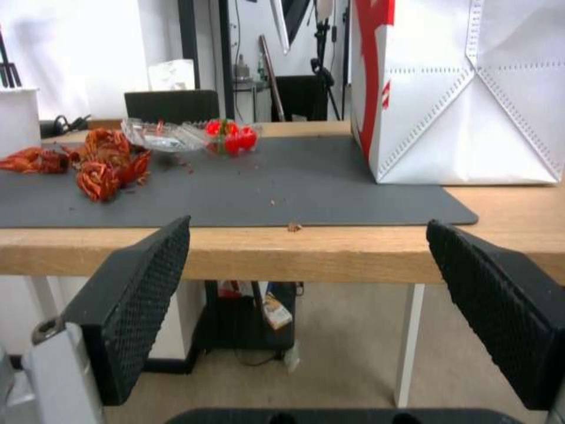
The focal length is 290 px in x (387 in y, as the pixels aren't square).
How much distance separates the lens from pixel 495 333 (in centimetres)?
8.2

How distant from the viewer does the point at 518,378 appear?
2.93 inches

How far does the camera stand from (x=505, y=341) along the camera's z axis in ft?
0.257
